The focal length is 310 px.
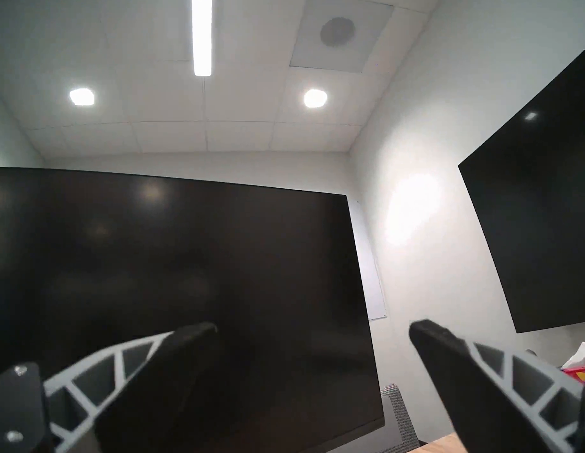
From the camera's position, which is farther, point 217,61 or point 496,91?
point 217,61

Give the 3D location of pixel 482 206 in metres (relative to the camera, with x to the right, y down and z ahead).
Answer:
(0.996, -0.117, 1.534)

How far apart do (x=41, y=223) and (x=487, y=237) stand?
175.8 centimetres

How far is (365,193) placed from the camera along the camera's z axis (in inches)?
121.49

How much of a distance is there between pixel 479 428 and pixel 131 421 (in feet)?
0.284

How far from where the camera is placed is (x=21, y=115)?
2.263 m

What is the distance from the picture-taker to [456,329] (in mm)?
1922

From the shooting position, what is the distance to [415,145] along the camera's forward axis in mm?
2278

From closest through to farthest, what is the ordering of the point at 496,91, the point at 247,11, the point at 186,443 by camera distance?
the point at 186,443
the point at 496,91
the point at 247,11

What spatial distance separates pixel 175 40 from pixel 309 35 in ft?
2.938

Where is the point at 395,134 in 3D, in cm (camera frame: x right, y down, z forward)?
(84.6, -77.2, 252.3)

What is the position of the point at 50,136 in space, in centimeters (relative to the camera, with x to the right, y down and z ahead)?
(-215.7, -81.9, 258.0)

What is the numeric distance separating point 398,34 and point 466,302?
192.5cm

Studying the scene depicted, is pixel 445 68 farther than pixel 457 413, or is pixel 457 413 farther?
pixel 445 68

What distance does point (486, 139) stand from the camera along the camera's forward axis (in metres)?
1.624

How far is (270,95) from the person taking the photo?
101.22 inches

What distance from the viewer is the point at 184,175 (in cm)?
302.1

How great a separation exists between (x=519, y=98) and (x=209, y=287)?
5.739 feet

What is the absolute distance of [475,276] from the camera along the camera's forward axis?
1.750 metres

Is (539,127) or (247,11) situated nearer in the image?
(539,127)

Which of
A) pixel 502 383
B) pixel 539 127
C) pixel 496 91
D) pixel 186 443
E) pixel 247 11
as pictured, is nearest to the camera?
pixel 502 383

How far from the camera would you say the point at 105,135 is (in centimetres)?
271.6

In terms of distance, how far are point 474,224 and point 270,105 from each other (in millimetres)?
1882
